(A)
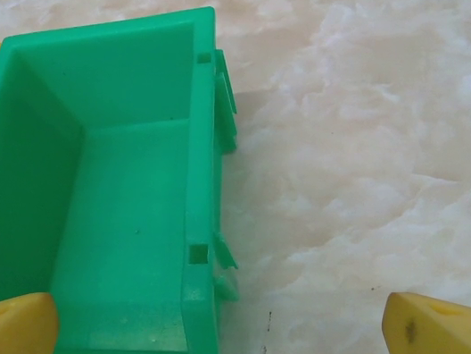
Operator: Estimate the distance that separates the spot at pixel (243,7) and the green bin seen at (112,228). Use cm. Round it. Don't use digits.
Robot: Twenty centimetres
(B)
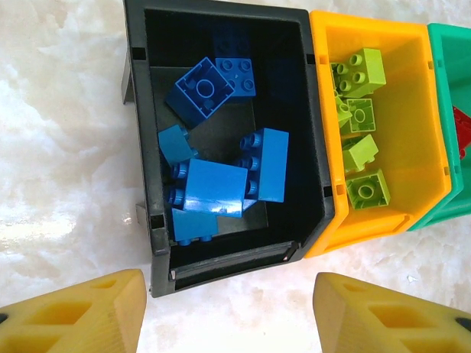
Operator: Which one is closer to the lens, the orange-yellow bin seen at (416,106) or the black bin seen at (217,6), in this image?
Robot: The black bin
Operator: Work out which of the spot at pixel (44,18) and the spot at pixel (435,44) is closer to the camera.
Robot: The spot at pixel (44,18)
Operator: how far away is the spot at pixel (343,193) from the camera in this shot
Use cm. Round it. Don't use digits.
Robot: Twenty centimetres
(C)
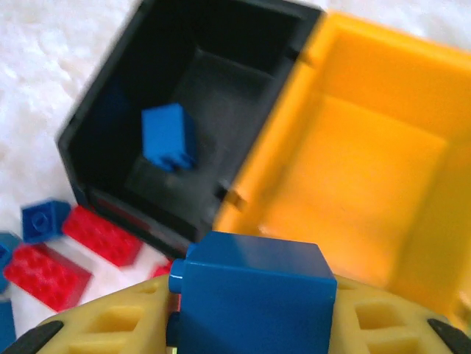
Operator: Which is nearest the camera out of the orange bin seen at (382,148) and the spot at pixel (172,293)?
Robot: The spot at pixel (172,293)
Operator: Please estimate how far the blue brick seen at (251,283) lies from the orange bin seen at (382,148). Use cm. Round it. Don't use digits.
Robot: Nineteen centimetres
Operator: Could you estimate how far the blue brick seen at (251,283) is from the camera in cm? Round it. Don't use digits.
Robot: Seven centimetres
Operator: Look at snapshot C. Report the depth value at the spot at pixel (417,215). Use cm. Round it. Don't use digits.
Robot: Twenty centimetres
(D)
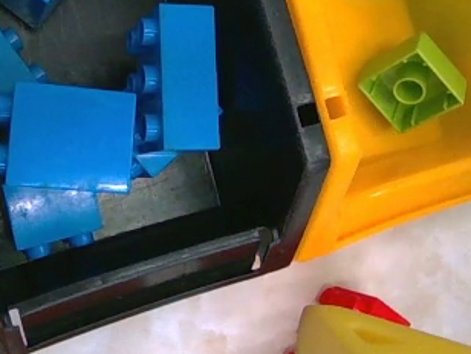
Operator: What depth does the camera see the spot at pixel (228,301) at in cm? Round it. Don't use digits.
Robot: Twenty-seven centimetres
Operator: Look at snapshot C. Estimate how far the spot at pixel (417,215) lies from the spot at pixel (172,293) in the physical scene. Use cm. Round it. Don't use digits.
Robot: Nineteen centimetres
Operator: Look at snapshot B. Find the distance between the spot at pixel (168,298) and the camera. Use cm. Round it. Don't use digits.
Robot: Twenty-three centimetres
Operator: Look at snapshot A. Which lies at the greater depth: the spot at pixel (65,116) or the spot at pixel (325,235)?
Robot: The spot at pixel (65,116)
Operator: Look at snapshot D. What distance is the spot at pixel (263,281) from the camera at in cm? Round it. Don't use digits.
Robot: Twenty-eight centimetres
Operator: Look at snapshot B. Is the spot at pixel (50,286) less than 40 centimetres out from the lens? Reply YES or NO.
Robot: YES
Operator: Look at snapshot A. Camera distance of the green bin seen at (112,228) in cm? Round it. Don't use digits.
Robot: Twenty-one centimetres
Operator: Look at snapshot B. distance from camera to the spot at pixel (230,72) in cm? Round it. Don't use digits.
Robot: Twenty-four centimetres
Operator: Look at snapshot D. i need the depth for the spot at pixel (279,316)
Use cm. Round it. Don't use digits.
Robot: Twenty-eight centimetres
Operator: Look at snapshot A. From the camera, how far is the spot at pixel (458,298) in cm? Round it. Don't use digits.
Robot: Seventeen centimetres
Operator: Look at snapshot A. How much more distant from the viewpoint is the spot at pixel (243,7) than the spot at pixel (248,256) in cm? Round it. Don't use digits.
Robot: Nine centimetres
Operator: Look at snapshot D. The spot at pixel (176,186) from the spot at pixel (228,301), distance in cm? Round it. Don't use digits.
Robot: Six centimetres
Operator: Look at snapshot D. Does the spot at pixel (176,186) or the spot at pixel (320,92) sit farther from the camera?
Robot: The spot at pixel (176,186)
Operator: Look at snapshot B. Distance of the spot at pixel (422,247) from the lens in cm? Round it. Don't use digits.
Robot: Thirty-five centimetres
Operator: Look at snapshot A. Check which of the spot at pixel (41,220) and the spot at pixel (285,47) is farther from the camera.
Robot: The spot at pixel (285,47)
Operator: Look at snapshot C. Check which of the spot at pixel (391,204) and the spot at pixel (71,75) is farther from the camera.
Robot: The spot at pixel (71,75)
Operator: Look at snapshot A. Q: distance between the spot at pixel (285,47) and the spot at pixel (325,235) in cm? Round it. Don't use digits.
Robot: Fourteen centimetres
